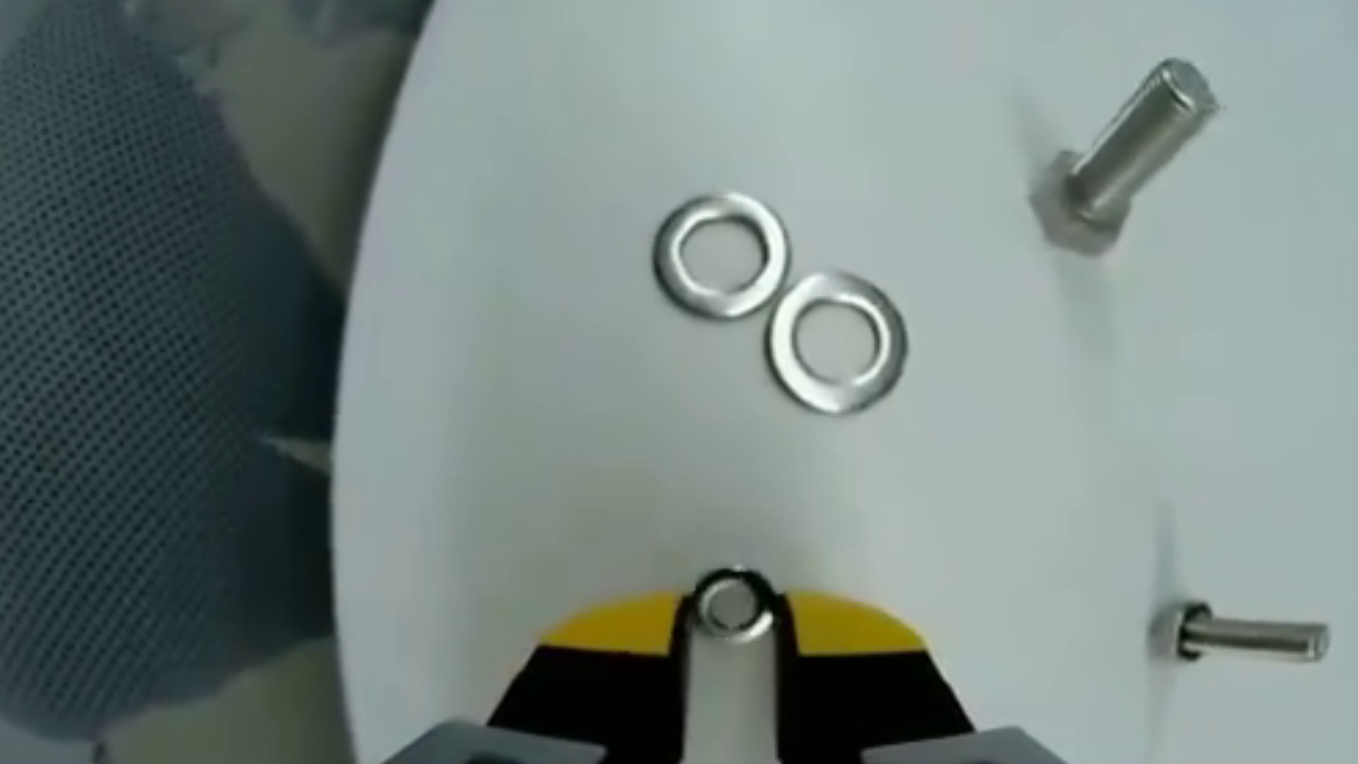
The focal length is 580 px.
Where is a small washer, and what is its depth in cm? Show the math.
Pixel: (826, 287)
Edge pixels: (786, 294), (883, 391)
Span in the image = sqrt((883 - 786)^2 + (391 - 294)^2) = 137 px
True span: about 3.4 cm
Depth = focal length * true span / span in the image = 580 * 3.4 / 137 = 14.4 cm
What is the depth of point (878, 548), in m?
0.12
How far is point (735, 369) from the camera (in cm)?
13.9
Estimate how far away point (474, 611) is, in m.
0.12
